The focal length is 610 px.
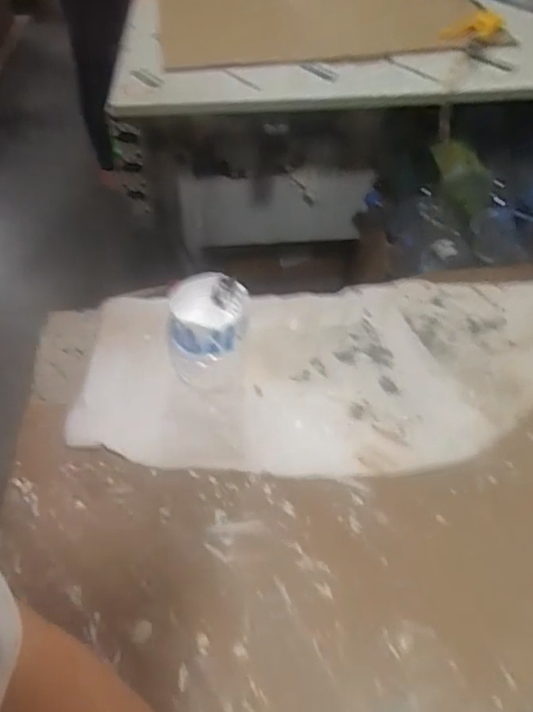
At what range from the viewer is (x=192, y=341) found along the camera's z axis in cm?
49.6

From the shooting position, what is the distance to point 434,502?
48.1 cm

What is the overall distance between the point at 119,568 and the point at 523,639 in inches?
10.56

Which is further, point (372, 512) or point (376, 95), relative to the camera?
point (376, 95)

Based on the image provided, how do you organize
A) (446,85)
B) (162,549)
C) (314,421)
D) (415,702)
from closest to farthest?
(415,702) < (162,549) < (314,421) < (446,85)

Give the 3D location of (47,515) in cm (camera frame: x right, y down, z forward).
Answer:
(-16.8, 12.2, 45.6)

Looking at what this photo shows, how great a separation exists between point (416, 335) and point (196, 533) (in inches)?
11.34

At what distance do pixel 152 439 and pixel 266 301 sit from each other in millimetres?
196

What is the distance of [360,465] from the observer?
494mm

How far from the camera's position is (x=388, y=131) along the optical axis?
1483mm

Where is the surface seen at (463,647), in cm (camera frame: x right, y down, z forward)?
(12.3, 18.4, 40.8)

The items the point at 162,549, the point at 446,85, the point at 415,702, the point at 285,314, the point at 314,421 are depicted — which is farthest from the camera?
the point at 446,85

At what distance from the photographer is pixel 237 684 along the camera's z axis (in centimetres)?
38.9

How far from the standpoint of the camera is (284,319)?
59.9 cm

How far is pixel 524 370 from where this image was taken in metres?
0.55

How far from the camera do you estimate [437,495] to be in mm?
484

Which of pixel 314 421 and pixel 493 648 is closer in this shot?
pixel 493 648

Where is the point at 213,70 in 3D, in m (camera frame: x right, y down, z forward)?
(-0.095, -0.512, 1.061)

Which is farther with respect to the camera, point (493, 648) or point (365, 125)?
point (365, 125)

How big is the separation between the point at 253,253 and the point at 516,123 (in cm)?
82.5

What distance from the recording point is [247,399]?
20.97 inches

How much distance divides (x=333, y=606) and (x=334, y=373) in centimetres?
21.0

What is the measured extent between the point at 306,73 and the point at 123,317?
2.311ft
